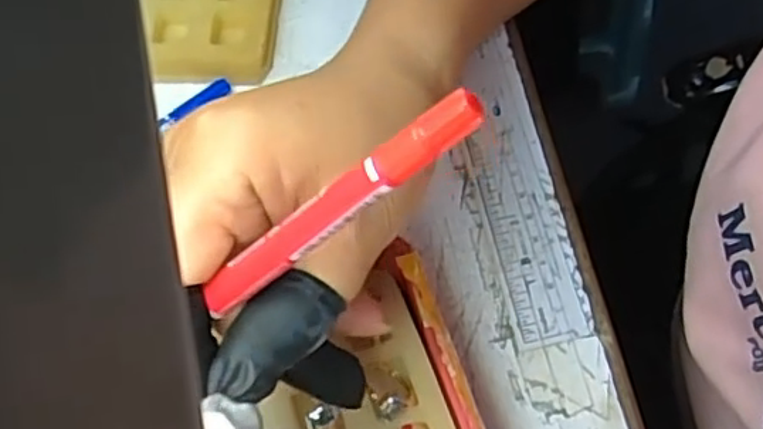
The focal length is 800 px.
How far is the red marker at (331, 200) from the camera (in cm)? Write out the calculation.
Edges: (206, 302), (479, 100)
Real size across the line of sight ≈ 7.7 cm
Size in the image = √((479 - 206)² + (302 - 100)²) = 340 px
Depth = focal length · real size / size in the image = 800 · 7.7 / 340 = 18.1 cm
